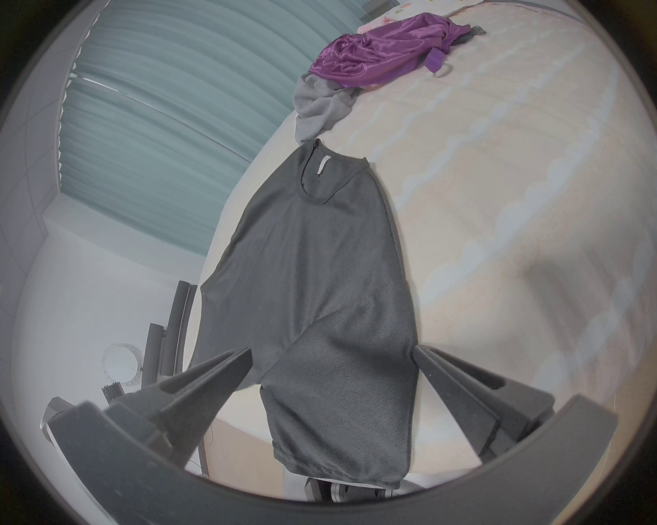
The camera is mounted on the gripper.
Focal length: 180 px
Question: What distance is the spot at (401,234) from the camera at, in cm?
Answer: About 12.6 cm from the camera.

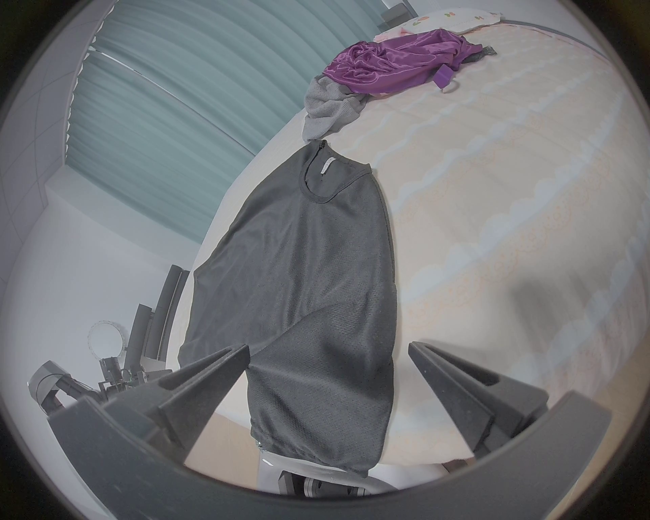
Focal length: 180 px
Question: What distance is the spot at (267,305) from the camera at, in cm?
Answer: About 19.7 cm from the camera.

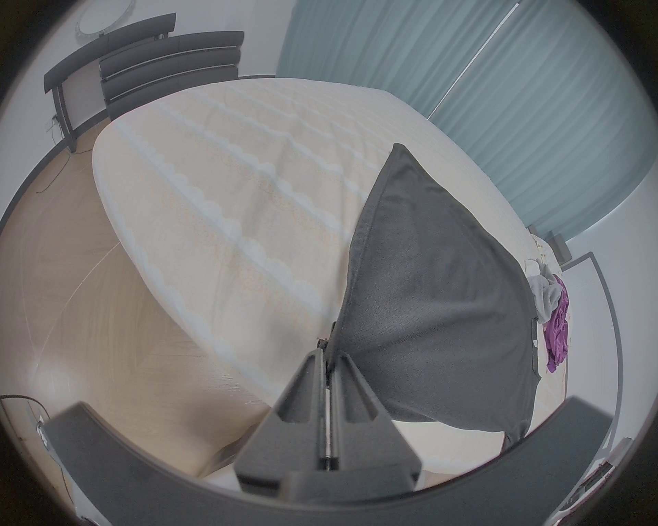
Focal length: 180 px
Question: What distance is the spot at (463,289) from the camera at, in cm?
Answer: About 20.7 cm from the camera.

